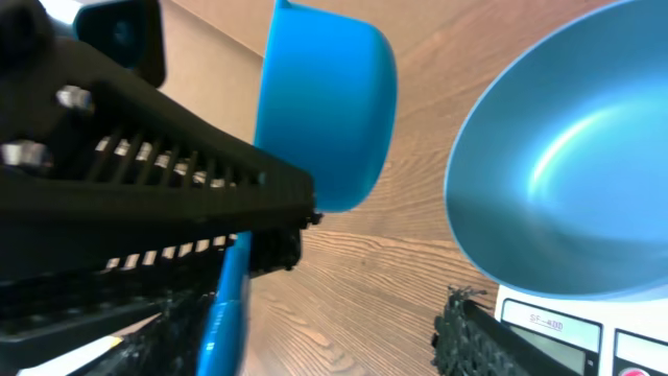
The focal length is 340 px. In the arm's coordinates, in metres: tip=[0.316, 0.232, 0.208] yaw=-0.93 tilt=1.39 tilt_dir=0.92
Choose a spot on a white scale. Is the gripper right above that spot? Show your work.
White scale: at (603, 335)
Spot straight below the gripper: (330, 311)
Offset right in the picture ≈ -0.004 m
Offset up in the picture ≈ 0.040 m, after correcting for the viewing angle (in raw pixels, the point is below the landing spot)
Picture right, in the arm's axes = (cos(yaw), sin(yaw)) = (cos(-0.93), sin(-0.93)) = (0.598, -0.802)
Picture up, in the arm's axes = (-sin(yaw), cos(yaw)) = (0.802, 0.598)
Move = offset right · picture right + offset up · picture up = -0.004 · (0.598, -0.802) + 0.040 · (0.802, 0.598) = (0.030, 0.027) m
New position = tip + move = (0.316, 0.232) + (0.030, 0.027) = (0.346, 0.259) m
Distance to move = √(0.030² + 0.027²) = 0.040 m
Lined up (within 0.02 m)? 0.040 ≥ 0.02, so no
